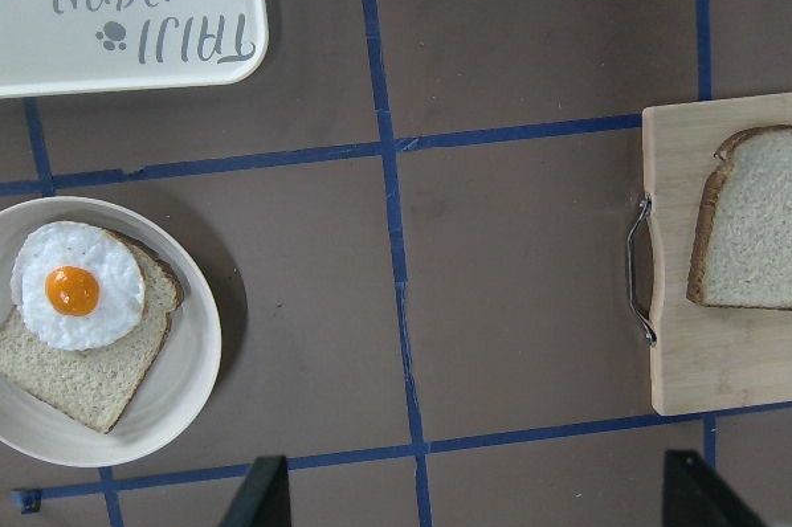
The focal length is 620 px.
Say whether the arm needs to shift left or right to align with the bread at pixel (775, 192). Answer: The bread at pixel (775, 192)? right.
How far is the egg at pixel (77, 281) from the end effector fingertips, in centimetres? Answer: 37 centimetres.
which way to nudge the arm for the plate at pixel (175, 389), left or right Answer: The answer is left.
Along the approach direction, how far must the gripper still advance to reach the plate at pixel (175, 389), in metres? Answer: 0.29 metres more.
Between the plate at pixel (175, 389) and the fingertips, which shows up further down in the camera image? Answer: In the camera image, the fingertips appear further down.
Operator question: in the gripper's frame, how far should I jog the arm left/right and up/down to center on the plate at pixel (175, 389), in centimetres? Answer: Go 20 centimetres left and 8 centimetres down.
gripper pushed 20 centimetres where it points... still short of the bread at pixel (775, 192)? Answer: Yes
